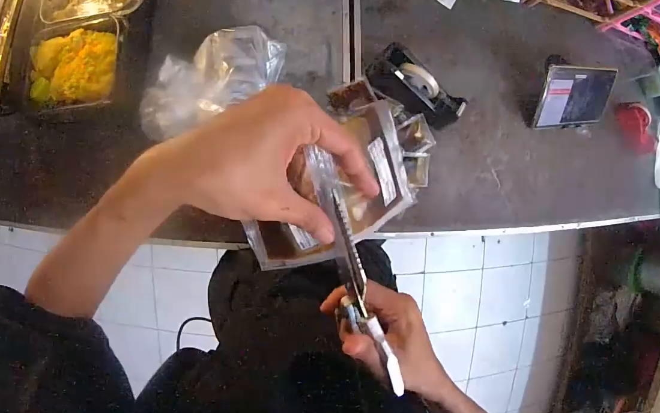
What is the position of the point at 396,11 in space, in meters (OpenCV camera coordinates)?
(0.155, -0.432, 0.741)

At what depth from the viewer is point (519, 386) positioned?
1.708 meters

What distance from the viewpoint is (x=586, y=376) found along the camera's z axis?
158.3 cm

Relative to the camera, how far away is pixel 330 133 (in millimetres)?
213

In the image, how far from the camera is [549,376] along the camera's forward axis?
65.49 inches

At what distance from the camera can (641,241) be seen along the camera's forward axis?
1.381 metres

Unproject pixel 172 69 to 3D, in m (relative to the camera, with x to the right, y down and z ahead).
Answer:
(-0.272, -0.230, 0.565)

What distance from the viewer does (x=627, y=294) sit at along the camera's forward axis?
1437 mm

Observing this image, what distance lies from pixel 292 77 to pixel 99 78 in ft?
1.384

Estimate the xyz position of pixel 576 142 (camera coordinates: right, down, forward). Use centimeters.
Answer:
(62.3, -14.1, 77.3)

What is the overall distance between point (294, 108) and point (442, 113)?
565mm

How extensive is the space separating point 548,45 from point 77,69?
3.680 ft

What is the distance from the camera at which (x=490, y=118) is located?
754mm

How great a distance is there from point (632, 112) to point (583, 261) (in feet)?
3.424

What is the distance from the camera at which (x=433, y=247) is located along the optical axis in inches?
63.13

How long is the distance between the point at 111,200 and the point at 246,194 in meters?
0.088

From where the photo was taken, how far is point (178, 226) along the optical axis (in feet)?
0.871
